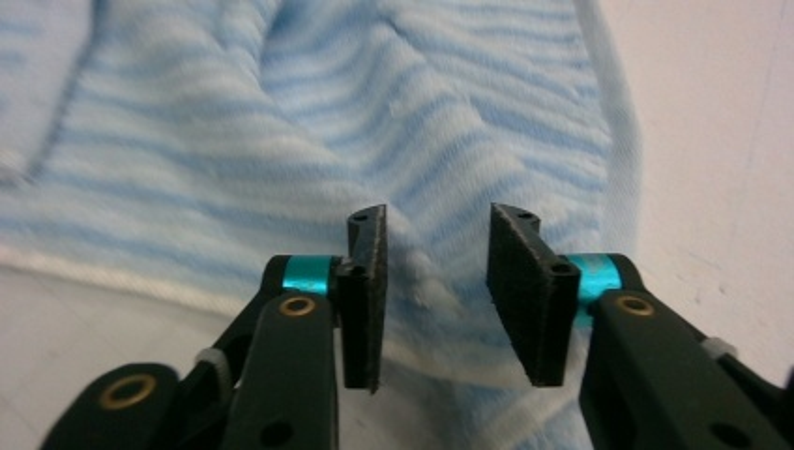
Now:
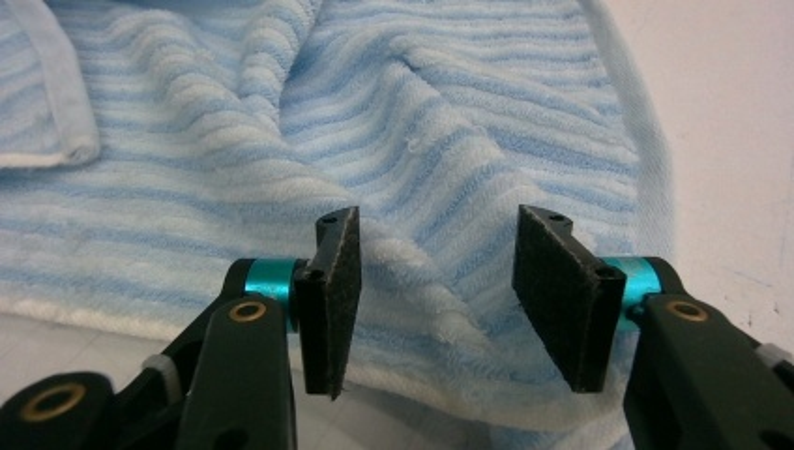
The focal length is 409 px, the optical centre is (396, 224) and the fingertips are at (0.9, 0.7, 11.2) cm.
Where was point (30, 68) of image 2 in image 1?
out of view
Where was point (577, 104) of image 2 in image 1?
[558, 83]
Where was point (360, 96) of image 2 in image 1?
[343, 56]
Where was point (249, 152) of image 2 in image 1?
[235, 108]
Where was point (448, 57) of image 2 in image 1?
[436, 23]
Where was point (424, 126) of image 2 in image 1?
[408, 92]
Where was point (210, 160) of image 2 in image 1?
[185, 113]
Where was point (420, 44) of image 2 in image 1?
[408, 7]
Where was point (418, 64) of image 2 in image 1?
[405, 28]
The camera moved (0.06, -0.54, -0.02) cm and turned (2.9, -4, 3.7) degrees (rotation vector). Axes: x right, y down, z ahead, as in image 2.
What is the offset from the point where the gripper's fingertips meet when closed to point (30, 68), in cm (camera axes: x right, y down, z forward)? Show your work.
In image 1: out of view, so can't triangulate
Depth ≈ 17.8 cm
Right of the camera ≈ -16.1 cm
Down from the camera ≈ -6.9 cm
Offset = (right, down, depth) - fingertips = (-16.1, -6.9, 17.8) - (0.9, 0.7, 11.2) = (-17.0, -7.6, 6.6) cm
Between the fingers? no
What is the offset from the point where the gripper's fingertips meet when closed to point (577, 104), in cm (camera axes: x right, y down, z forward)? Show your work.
In image 1: (558, 83)
Lens distortion: small
With the camera's turn undone = (558, 83) rotated by (-2.9, 4, -3.7) degrees = (580, 91)
Parallax in y = 91 - 104 = -13 px
Pixels from centre = 91 - 224 = -133 px
Depth = (focal length × move down - pixels from centre × move ahead) / parallax = (409 × (-0.54) - (-133) × (-0.02)) / (-13) = (-220.86 - 2.66) / (-13) = -223.52 / (-13) = 17.2 cm
Right of the camera = (x - centre x) × depth / focal length = (577 - 396) × 17.2 / 409 = 7.6 cm
Down from the camera = (y - centre y) × depth / focal length = (104 - 224) × 17.2 / 409 = -5.0 cm
Offset = (right, down, depth) - fingertips = (7.6, -5.0, 17.2) - (0.9, 0.7, 11.2) = (6.7, -5.7, 6.0) cm
Between the fingers? no
